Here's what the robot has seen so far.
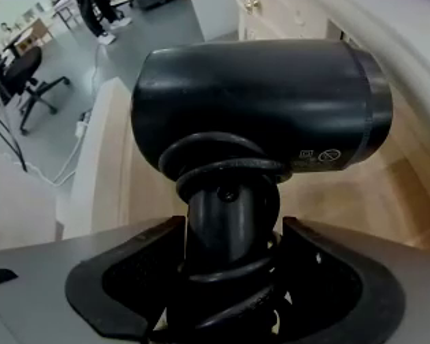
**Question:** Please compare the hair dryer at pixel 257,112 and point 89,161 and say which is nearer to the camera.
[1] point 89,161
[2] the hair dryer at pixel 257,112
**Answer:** 2

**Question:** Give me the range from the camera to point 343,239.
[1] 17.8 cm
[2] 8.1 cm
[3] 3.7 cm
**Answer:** 2

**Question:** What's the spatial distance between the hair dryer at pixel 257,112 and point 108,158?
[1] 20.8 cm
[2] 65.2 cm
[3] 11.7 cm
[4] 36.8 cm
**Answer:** 3

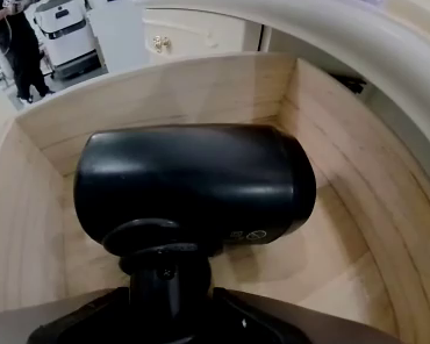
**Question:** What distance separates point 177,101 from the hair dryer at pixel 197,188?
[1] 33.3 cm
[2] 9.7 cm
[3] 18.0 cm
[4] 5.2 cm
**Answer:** 2

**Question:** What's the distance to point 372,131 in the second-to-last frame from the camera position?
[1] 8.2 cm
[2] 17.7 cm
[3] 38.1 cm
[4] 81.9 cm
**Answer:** 1

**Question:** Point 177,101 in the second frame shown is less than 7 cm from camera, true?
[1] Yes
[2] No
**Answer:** 2

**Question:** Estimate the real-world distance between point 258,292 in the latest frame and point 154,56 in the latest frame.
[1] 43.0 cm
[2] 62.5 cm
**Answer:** 1

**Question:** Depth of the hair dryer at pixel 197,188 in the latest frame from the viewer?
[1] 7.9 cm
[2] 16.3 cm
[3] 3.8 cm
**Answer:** 1

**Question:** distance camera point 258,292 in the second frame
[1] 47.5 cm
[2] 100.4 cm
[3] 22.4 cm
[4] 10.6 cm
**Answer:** 4

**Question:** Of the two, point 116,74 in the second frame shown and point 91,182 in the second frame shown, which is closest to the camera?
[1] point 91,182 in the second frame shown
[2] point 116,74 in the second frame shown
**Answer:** 1

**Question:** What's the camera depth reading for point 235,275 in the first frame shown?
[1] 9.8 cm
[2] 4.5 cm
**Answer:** 1

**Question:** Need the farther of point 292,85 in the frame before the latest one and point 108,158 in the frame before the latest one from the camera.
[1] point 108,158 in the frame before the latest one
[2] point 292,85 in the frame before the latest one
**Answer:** 1

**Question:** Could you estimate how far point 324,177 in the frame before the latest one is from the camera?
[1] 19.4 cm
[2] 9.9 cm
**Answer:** 1

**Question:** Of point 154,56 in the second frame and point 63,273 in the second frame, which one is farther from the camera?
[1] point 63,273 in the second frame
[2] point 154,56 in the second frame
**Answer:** 2

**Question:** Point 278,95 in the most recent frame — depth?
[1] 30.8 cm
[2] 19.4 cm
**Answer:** 2

